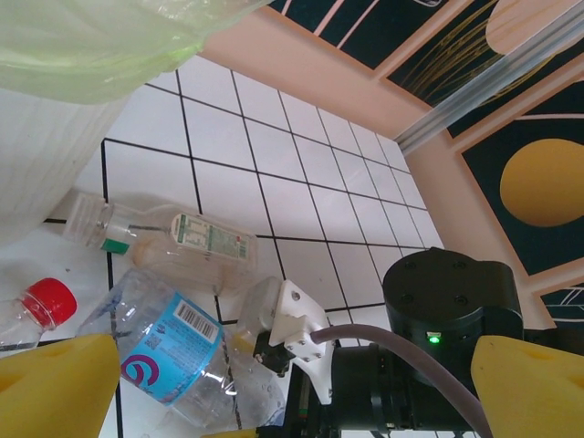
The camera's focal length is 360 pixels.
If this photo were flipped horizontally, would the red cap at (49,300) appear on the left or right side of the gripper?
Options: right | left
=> right
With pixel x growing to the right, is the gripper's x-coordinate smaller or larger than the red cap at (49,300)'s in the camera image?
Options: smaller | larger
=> larger
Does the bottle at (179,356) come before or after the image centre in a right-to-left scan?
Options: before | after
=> after
